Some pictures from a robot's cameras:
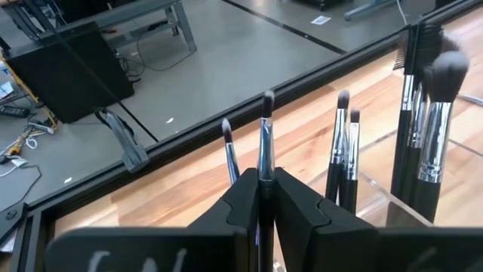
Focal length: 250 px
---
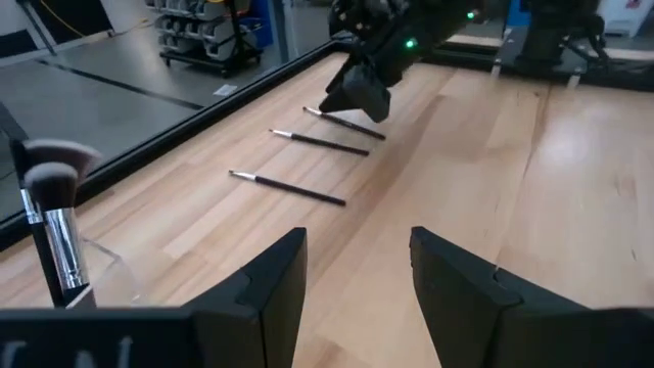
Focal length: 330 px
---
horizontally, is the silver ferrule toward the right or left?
left
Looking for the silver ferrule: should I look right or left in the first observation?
right
